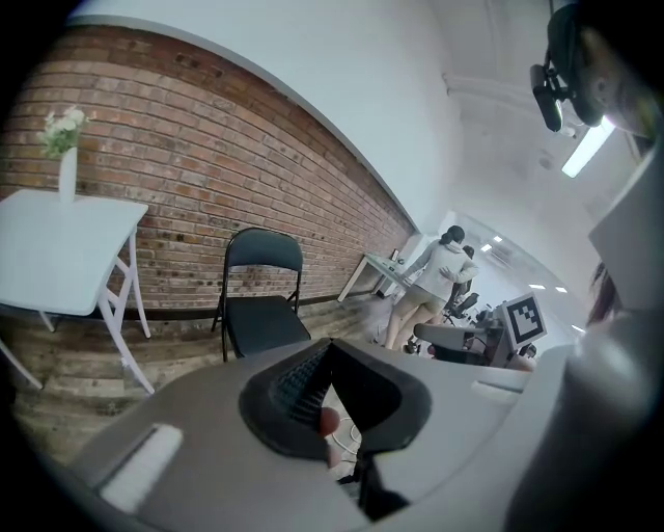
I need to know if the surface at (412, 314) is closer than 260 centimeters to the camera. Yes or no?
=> Yes.
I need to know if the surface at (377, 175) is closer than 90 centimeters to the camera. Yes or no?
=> No.
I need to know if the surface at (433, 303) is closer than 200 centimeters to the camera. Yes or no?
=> Yes.
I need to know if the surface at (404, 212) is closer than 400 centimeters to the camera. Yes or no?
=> Yes.
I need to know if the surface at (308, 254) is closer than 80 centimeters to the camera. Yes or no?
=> No.
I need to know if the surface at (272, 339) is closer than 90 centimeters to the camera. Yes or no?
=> Yes.
